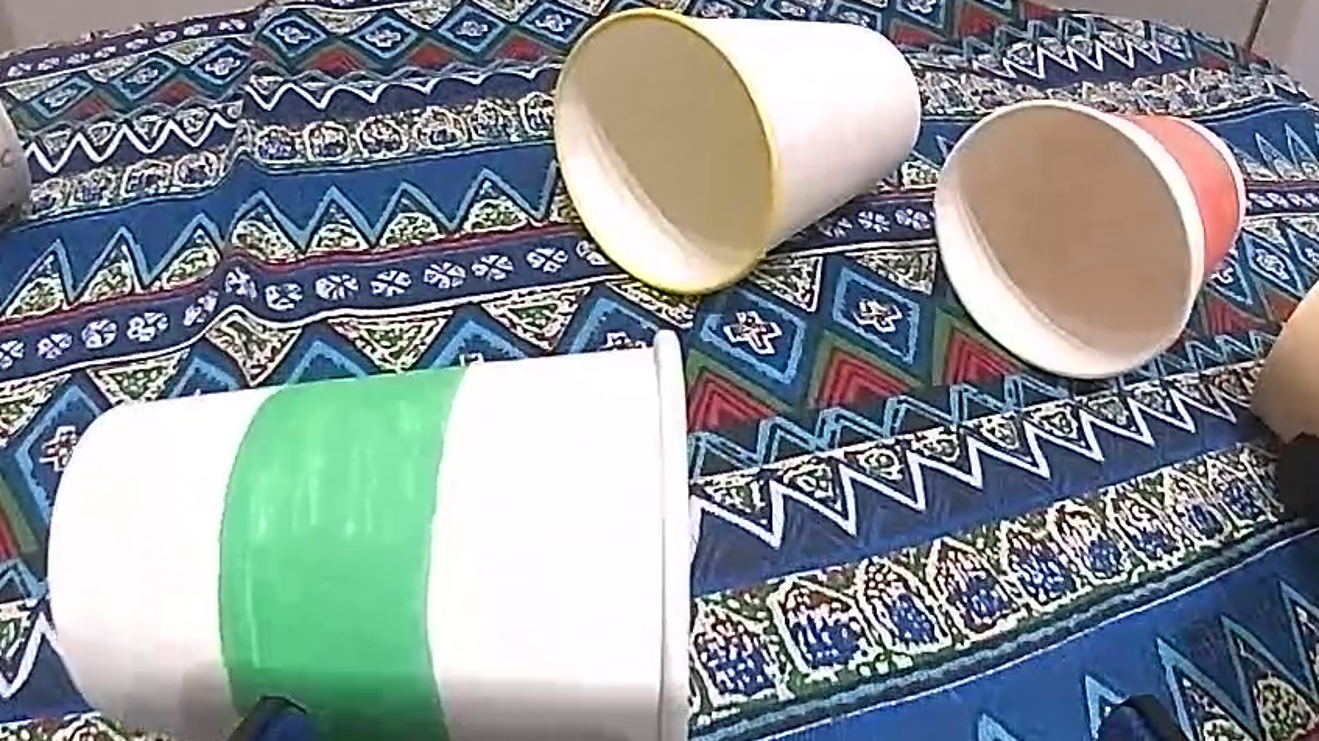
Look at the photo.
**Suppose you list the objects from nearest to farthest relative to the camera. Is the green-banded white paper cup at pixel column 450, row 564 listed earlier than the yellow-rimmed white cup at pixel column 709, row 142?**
yes

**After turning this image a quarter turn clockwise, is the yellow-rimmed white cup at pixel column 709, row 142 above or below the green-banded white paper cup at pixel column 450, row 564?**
below

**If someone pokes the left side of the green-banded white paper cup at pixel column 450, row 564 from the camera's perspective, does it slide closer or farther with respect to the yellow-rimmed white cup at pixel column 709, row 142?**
closer

